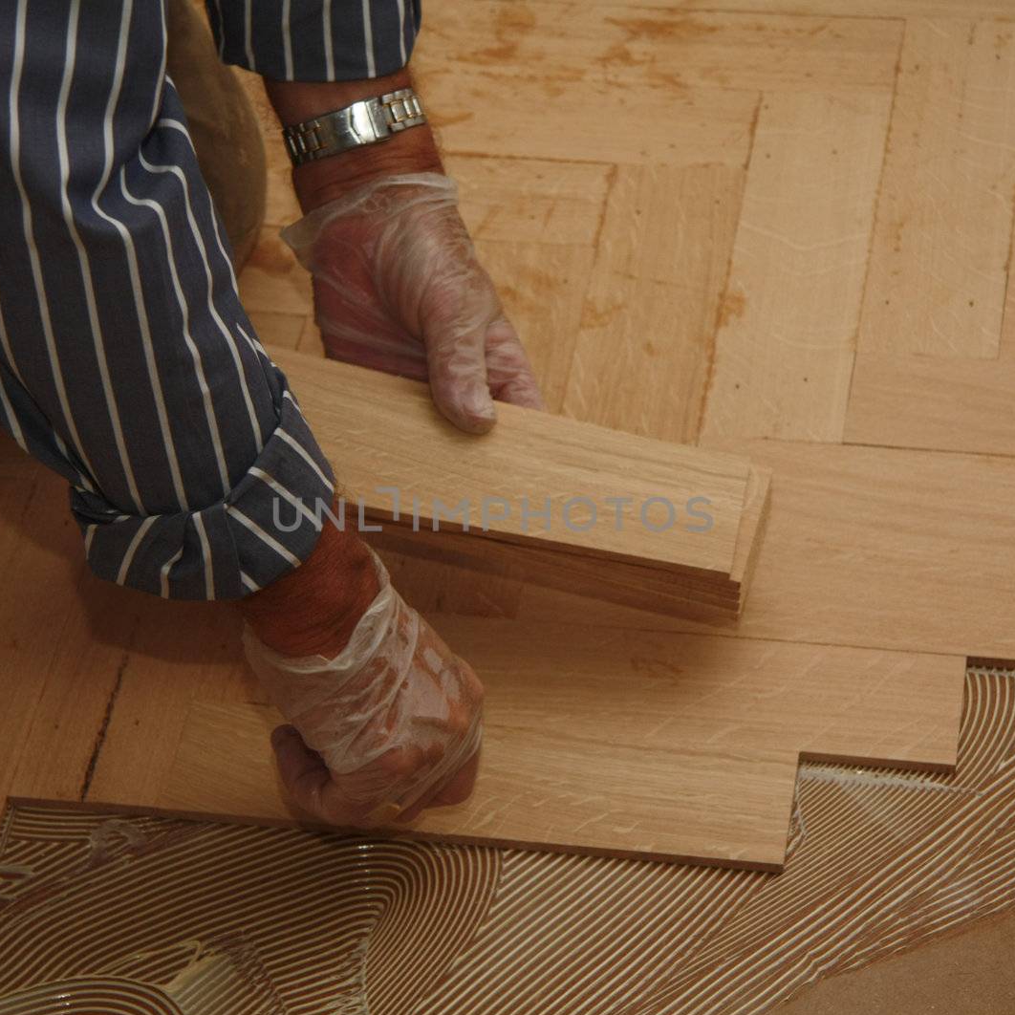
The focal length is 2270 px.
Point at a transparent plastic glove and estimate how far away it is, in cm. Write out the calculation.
Position in the image: (374, 718)
Opposite edges: (336, 825), (413, 611)
Size in pixels = √((413 - 336)² + (825 - 611)²) = 227 px
Actual size ≈ 10.8 cm
Depth = focal length · actual size / size in pixels = 2270 · 10.8 / 227 = 108.0 cm
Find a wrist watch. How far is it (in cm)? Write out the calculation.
Position in the image: (354, 125)
Opposite edges: (288, 148), (420, 104)
Size in pixels = √((420 - 288)² + (148 - 104)²) = 139 px
Actual size ≈ 7.1 cm
Depth = focal length · actual size / size in pixels = 2270 · 7.1 / 139 = 115.9 cm
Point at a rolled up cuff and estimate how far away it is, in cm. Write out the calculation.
Position in the image: (221, 529)
Opposite edges: (96, 572), (334, 481)
Size in pixels = √((334 - 96)² + (572 - 481)²) = 255 px
Actual size ≈ 11.4 cm
Depth = focal length · actual size / size in pixels = 2270 · 11.4 / 255 = 101.5 cm
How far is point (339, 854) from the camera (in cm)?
112.8
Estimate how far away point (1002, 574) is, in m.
1.145
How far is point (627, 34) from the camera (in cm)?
137.6
